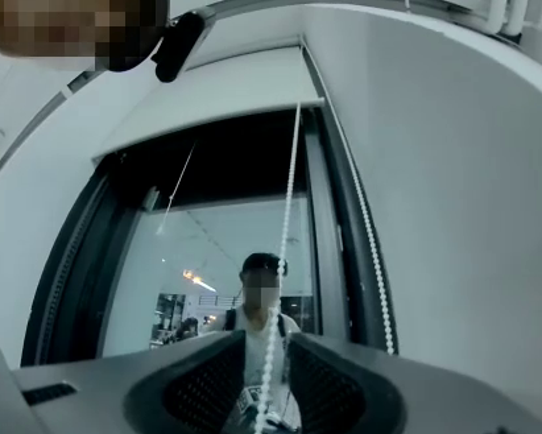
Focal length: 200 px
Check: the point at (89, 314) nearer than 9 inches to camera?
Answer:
nope
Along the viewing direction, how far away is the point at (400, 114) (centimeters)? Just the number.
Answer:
16
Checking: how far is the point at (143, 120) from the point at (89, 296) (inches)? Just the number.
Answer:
24
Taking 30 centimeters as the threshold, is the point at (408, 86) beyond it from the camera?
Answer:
nope
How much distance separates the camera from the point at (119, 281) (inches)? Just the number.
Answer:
22
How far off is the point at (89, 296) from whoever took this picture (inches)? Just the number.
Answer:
17
